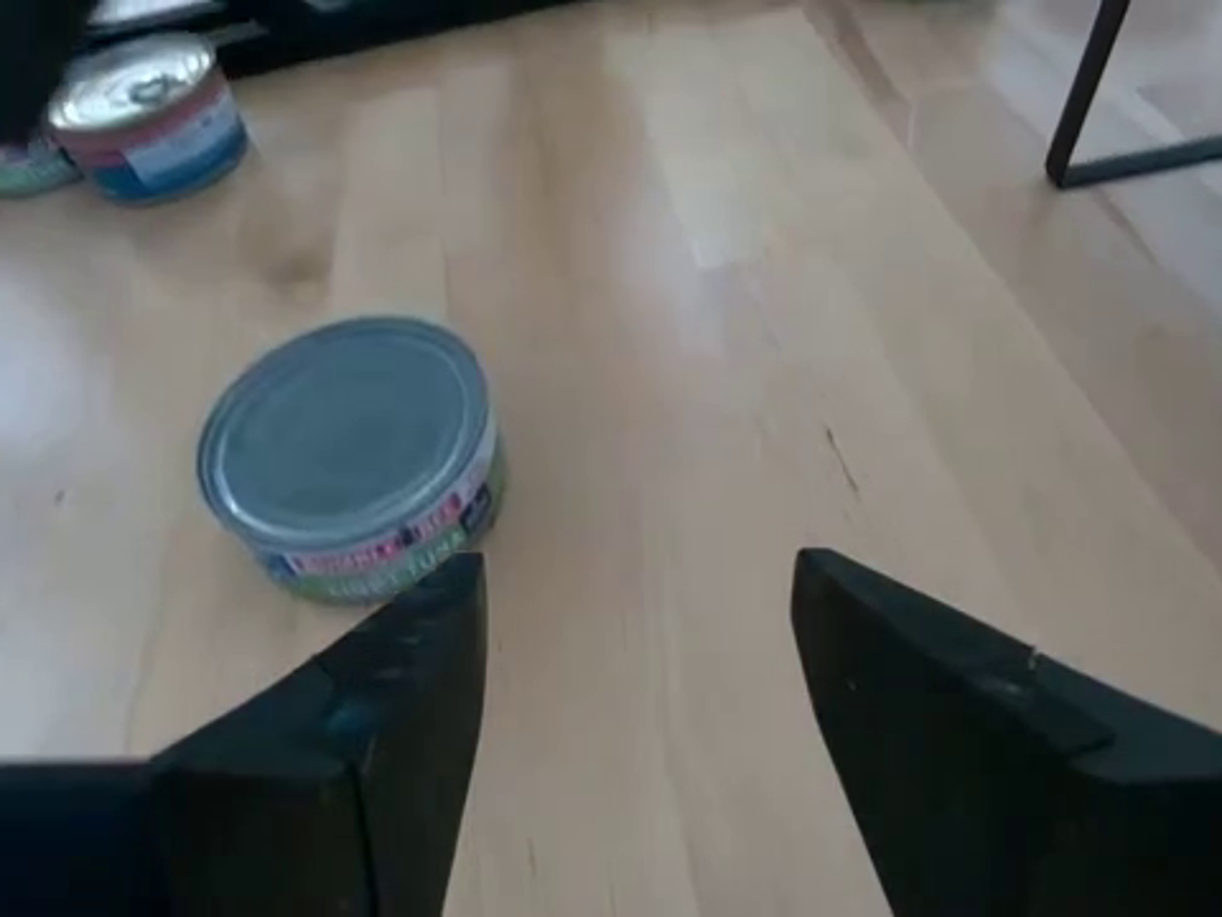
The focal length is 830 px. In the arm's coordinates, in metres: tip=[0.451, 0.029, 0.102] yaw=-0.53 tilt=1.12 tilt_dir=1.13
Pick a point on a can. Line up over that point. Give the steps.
Can: pixel (350, 462)
Spot straight below the gripper: (679, 854)
Error right in the picture ≈ -0.079 m
Error up in the picture ≈ 0.095 m
Picture right, in the arm's axes = (cos(yaw), sin(yaw)) = (cos(-0.53), sin(-0.53)) = (0.863, -0.506)
Picture up, in the arm's axes = (-sin(yaw), cos(yaw)) = (0.506, 0.863)
Move = error right × picture right + error up × picture up = -0.079 × (0.863, -0.506) + 0.095 × (0.506, 0.863) = (-0.020, 0.122) m
Goal = tip + move = (0.451, 0.029) + (-0.020, 0.122) = (0.431, 0.151) m
Length of the move = √((-0.020)² + 0.122²) = 0.124 m
Lined up already (within 0.02 m)? 0.124 ≥ 0.02, so no
